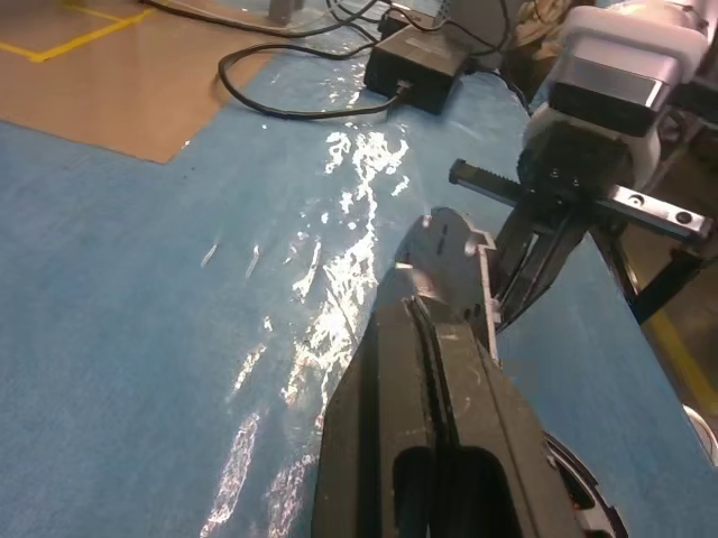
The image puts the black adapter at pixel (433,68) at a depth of 47.4 centimeters.
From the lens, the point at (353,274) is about 26.7 centimeters away.
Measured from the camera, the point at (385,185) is 35.4 centimeters away.
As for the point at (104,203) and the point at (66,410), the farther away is the point at (104,203).
